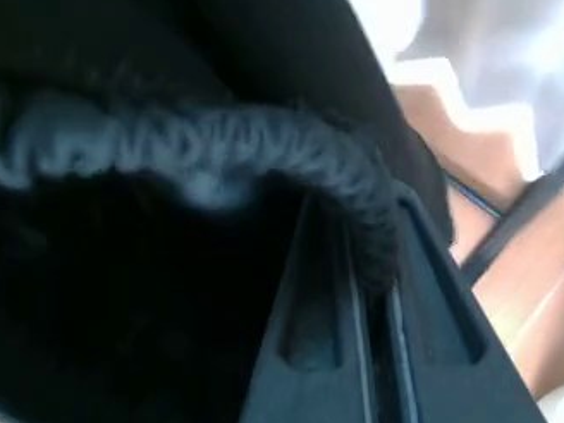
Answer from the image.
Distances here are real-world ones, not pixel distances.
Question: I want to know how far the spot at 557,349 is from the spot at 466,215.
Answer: 11.8 in

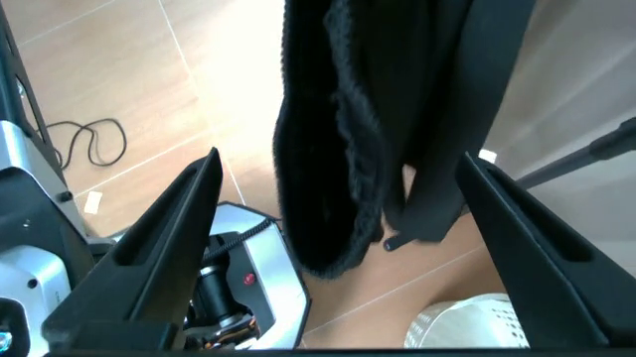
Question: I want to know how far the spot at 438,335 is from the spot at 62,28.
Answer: 79.7 in

